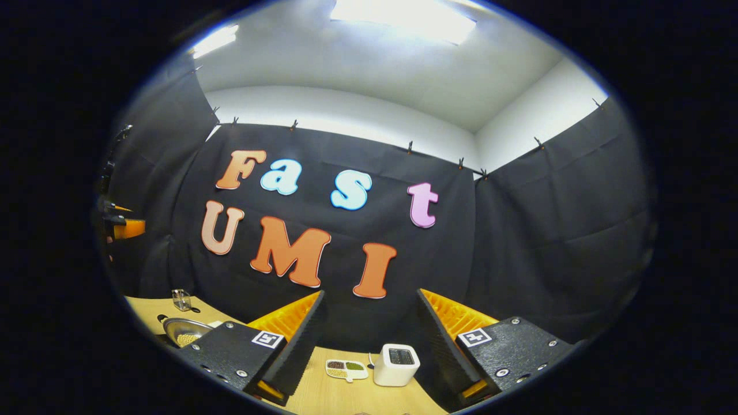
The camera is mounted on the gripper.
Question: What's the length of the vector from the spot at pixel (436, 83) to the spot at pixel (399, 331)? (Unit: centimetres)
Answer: My estimate is 308.4 centimetres.

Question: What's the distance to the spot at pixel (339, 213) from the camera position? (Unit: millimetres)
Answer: I'd estimate 910 millimetres.

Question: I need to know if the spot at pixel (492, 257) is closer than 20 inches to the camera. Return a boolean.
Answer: false

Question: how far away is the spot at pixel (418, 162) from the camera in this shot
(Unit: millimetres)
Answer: It's 1187 millimetres away.

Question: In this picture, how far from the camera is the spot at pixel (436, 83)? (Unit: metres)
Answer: Close to 1.894 metres.

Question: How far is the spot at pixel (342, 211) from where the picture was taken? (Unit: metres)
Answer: 0.919 metres from the camera.

